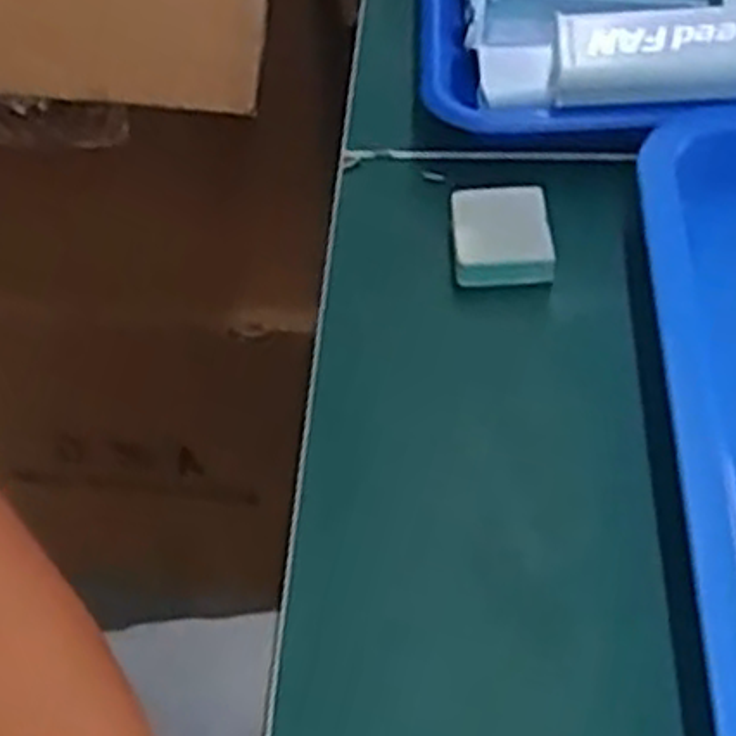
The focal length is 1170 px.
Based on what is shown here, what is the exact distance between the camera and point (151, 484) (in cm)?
113.9

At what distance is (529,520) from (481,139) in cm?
17.9

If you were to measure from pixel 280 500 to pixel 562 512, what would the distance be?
705 mm

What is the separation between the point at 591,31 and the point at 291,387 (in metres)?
0.510

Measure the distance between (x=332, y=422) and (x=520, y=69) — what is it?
0.599 feet

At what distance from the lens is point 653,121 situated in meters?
0.484

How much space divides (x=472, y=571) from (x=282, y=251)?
462 millimetres

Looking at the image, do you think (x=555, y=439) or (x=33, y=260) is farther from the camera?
(x=33, y=260)

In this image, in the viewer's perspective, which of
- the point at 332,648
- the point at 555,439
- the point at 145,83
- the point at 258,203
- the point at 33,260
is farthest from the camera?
the point at 33,260

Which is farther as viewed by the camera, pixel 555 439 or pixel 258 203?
pixel 258 203

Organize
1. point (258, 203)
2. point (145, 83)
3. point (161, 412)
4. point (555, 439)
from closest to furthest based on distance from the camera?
point (555, 439) → point (145, 83) → point (258, 203) → point (161, 412)

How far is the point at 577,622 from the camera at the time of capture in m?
0.380

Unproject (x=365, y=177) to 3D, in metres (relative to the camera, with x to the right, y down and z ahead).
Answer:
(-0.001, -0.085, 0.522)

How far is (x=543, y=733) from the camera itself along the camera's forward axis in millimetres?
355

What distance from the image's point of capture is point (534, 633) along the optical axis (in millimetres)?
379

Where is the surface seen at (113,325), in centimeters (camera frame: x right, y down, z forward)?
(-20.4, -3.4, 93.3)

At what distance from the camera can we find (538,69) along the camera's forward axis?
0.508m

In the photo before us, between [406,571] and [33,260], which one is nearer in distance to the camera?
[406,571]

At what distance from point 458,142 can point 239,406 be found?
500mm

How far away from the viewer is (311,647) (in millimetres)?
386

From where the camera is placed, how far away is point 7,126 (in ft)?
1.999

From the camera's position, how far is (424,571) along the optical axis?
0.400m

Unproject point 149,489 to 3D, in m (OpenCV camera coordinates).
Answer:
(-0.215, 0.120, 1.142)
